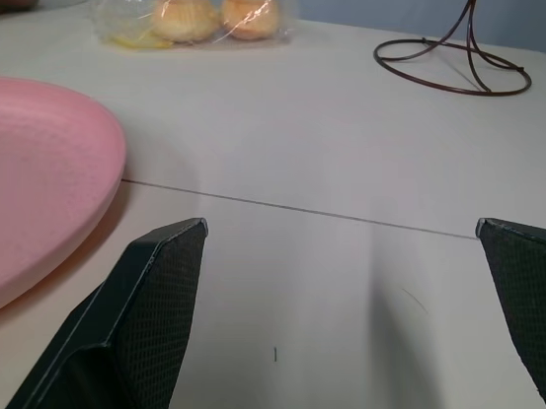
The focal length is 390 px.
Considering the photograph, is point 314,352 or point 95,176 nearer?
point 314,352

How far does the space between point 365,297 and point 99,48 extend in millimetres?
355

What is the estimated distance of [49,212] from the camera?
18.9 cm

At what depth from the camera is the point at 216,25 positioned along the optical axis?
39.8 cm

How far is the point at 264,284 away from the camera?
169mm

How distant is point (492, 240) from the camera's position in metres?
0.094

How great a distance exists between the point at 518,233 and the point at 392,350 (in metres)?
0.083

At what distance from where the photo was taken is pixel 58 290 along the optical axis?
0.158 meters

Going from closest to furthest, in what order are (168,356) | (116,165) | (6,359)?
(168,356) → (6,359) → (116,165)

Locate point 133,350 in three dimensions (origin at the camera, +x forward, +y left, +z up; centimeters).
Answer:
(6.3, 2.2, -2.4)

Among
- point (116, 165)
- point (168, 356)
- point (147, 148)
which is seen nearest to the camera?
point (168, 356)

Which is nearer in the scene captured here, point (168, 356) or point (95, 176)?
point (168, 356)

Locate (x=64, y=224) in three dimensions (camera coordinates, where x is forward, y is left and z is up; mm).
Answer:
(182, 96, -9)

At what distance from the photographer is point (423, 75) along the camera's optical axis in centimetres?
39.8

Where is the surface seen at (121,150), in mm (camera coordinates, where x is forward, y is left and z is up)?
(204, 78, 28)

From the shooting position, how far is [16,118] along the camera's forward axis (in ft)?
0.775

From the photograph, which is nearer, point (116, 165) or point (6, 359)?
point (6, 359)

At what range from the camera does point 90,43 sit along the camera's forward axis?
1.281ft

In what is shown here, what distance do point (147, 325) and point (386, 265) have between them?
5.50 inches

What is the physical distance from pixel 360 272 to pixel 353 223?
1.43 inches

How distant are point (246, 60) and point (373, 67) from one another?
13.4cm

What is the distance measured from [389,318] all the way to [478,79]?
338mm

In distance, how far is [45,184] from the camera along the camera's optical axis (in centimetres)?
20.5
